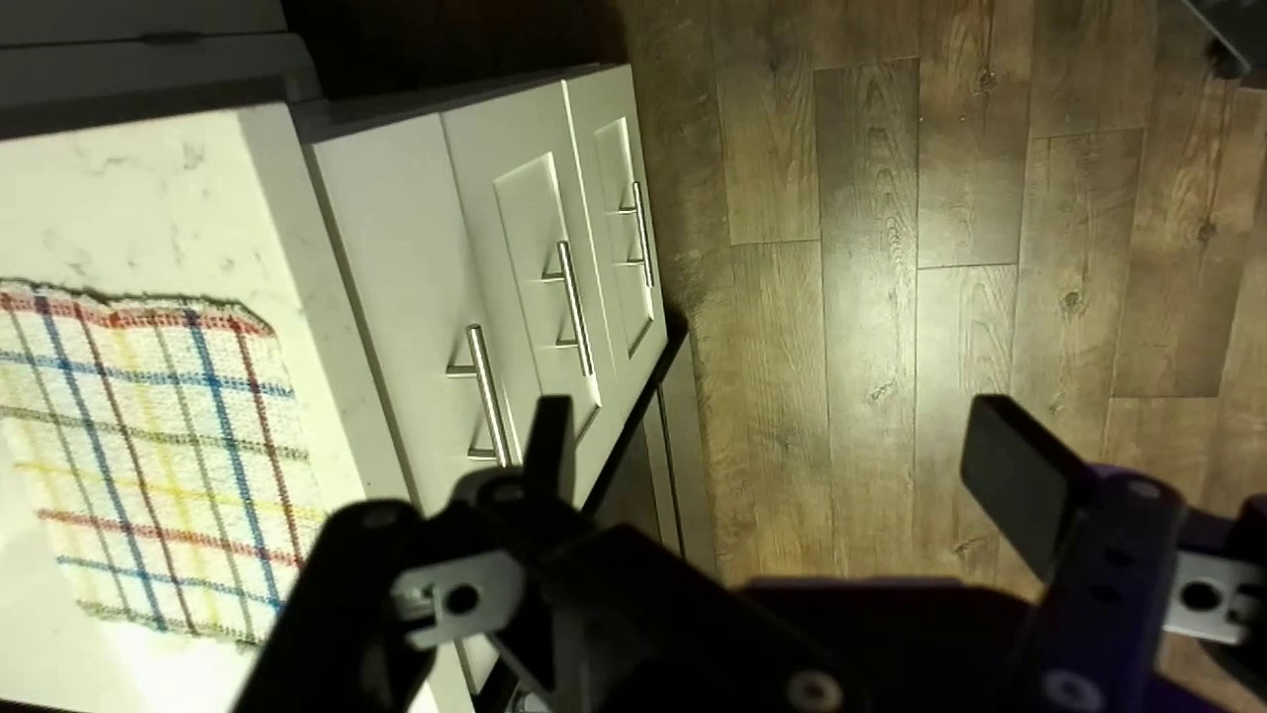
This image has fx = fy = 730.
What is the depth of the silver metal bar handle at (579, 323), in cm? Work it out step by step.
Actual size ≈ 15.2 cm
Edges: (562, 241), (590, 375)
Apparent size = √((590 − 562)² + (375 − 241)²) = 137 px
Depth = focal length × actual size / apparent size = 730 × 15.2 / 137 = 81.0 cm
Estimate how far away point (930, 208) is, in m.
1.184
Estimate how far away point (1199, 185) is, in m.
1.078
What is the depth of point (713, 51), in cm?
117.0
